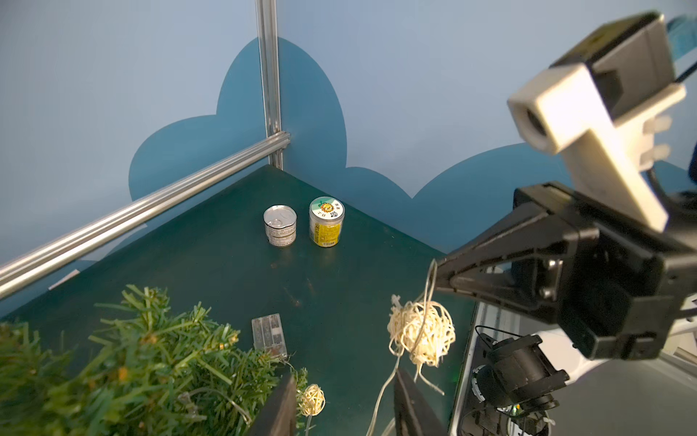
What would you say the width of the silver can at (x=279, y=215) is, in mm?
To fit around the silver can at (x=279, y=215), the fingers should spread 68 mm.
